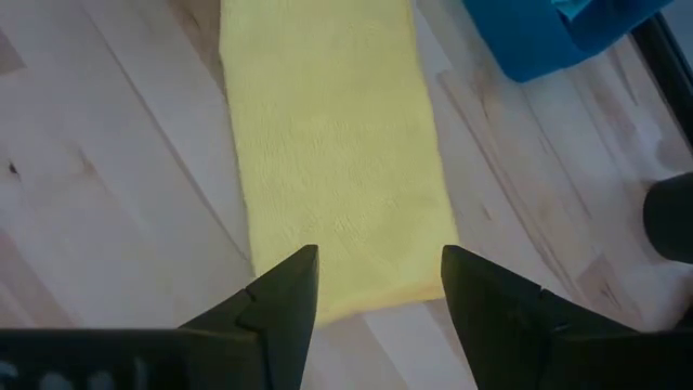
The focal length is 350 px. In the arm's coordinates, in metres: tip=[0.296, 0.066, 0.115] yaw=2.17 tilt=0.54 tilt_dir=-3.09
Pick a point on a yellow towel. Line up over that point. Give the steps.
Yellow towel: at (342, 182)
Going straight down, the gripper lands at: (305, 243)
Offset right in the image ≈ 0.026 m
Offset up in the image ≈ 0.042 m
Image right, in the arm's axes = (cos(yaw), sin(yaw)) = (cos(2.17), sin(2.17)) = (-0.564, 0.826)
Image up, in the arm's axes = (-sin(yaw), cos(yaw)) = (-0.826, -0.564)
Move = offset right × image right + offset up × image up = 0.026 × (-0.564, 0.826) + 0.042 × (-0.826, -0.564) = (-0.049, -0.002) m
Goal = tip + move = (0.296, 0.066) + (-0.049, -0.002) = (0.247, 0.064) m
Distance to move = √((-0.049)² + (-0.002)²) = 0.049 m
Lined up already (within 0.02 m)? 0.049 ≥ 0.02, so no
